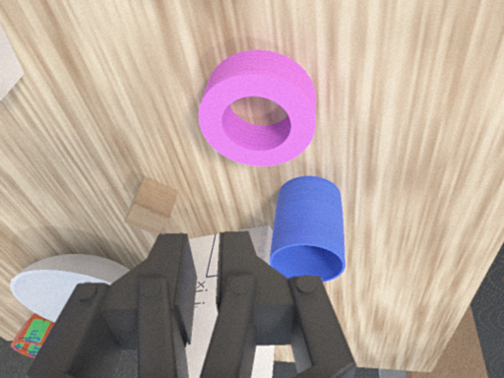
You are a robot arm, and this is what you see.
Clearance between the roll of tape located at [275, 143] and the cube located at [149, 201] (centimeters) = 6
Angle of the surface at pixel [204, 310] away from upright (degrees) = 0
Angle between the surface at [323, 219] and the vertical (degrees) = 1
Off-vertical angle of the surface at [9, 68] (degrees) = 0
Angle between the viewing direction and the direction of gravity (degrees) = 49
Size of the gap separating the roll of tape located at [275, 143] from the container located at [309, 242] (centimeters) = 3
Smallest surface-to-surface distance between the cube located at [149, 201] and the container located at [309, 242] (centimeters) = 6
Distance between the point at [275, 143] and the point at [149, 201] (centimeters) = 9
